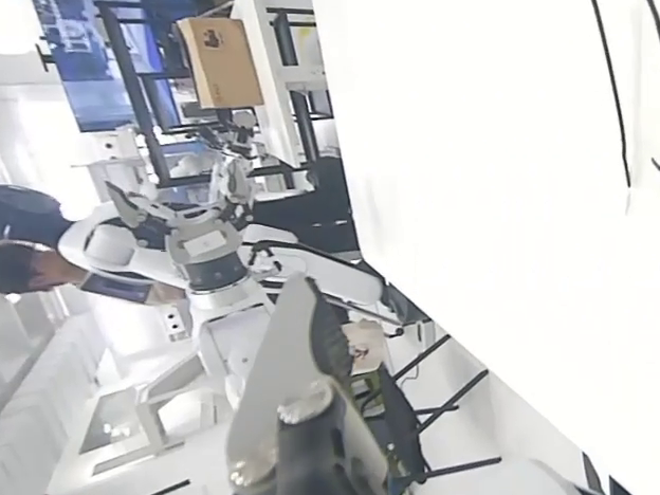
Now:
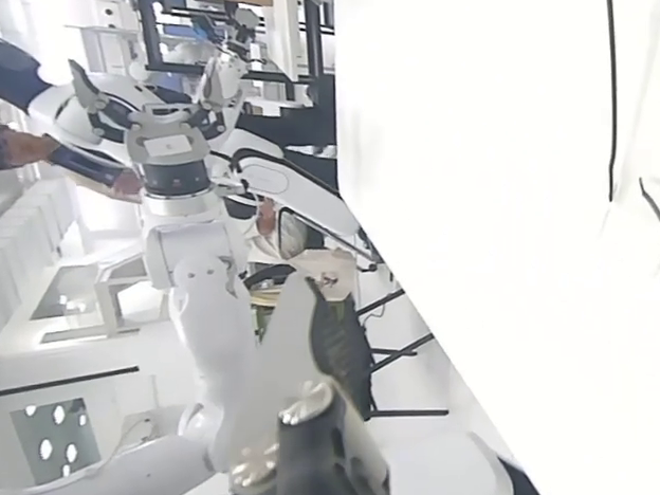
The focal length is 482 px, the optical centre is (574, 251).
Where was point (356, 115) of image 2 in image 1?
[368, 182]
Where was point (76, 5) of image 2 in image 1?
[80, 145]
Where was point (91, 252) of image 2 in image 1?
[127, 376]
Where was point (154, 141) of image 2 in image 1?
[192, 241]
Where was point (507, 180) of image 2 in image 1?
[527, 198]
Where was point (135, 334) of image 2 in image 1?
[181, 448]
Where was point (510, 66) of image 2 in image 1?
[510, 95]
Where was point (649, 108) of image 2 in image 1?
[647, 97]
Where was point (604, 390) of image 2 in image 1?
out of view
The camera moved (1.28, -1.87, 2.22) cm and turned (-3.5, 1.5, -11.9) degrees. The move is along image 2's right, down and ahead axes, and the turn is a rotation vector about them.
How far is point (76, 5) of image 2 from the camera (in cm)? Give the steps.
Same point in image 1: (80, 145)
Lens distortion: too large to triangulate
Depth by eye ~ 398.5 cm
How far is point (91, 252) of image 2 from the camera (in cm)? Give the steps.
Same point in image 1: (127, 376)
Lens distortion: too large to triangulate
Depth by eye ~ 451.2 cm
